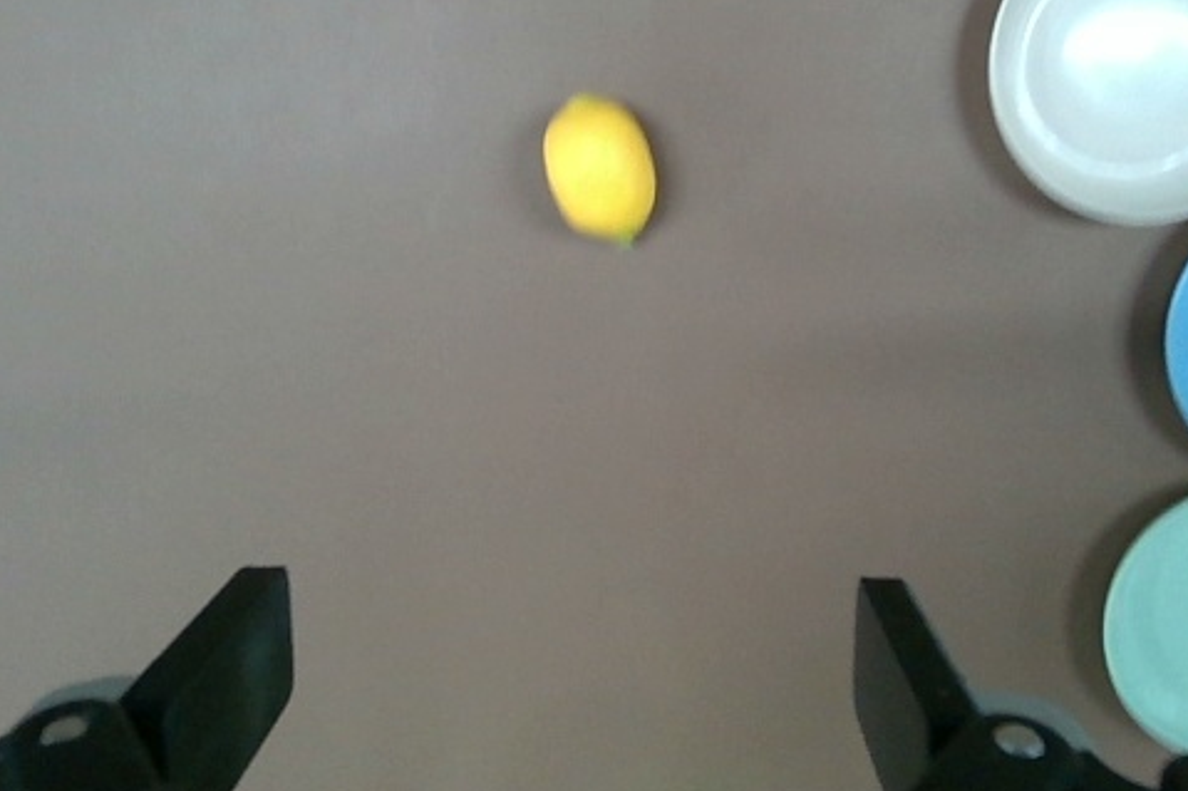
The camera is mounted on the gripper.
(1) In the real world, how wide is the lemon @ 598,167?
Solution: 0.063 metres
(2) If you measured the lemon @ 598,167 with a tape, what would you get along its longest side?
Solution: 0.090 metres
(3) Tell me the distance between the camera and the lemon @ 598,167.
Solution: 0.556 metres
